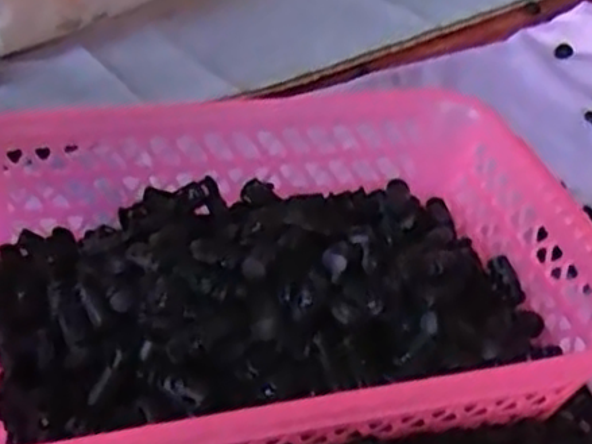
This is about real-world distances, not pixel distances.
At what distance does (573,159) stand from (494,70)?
0.115m

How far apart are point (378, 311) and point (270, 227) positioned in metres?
0.069

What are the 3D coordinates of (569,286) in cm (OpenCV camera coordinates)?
(13.0, 3.1, 44.2)

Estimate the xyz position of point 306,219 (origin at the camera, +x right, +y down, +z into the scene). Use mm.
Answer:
(5, -1, 460)

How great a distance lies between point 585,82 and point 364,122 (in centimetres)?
27.1

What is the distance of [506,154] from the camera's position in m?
0.496

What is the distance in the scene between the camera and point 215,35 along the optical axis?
683mm

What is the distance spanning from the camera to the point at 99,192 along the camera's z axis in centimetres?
48.2

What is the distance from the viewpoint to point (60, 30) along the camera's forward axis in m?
0.649

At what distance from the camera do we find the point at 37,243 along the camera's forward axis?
46.7 centimetres

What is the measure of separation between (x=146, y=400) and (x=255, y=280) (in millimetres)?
77

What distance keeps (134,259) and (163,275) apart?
0.97 inches

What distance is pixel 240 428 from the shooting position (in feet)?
1.067

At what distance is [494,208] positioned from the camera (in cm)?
49.7

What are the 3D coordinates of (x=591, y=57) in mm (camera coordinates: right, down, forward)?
(230, -128, 739)

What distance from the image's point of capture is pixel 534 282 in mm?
463

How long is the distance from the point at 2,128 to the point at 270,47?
0.282 m

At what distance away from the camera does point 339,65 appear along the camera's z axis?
0.681 m
